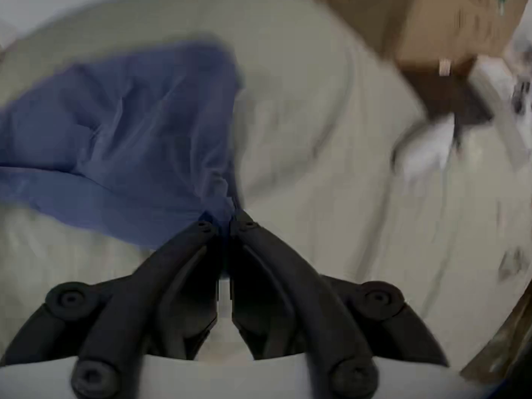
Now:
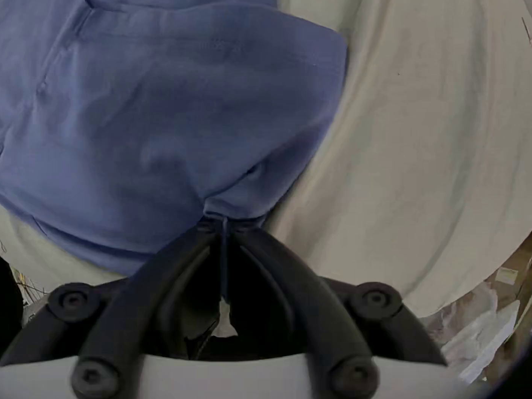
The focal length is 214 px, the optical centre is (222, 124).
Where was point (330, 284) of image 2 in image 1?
on the gripper
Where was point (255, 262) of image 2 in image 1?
on the gripper
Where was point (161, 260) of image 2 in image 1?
on the gripper
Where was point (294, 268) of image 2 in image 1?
on the gripper
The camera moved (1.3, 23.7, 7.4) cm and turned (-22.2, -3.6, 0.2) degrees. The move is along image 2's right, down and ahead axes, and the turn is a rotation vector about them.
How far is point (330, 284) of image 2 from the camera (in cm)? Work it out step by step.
Match in image 1: it moves with the camera, so can't triangulate
Depth by eye ≈ 5.3 cm
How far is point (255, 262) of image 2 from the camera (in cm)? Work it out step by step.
Match in image 1: it moves with the camera, so can't triangulate
Depth by eye ≈ 6.5 cm
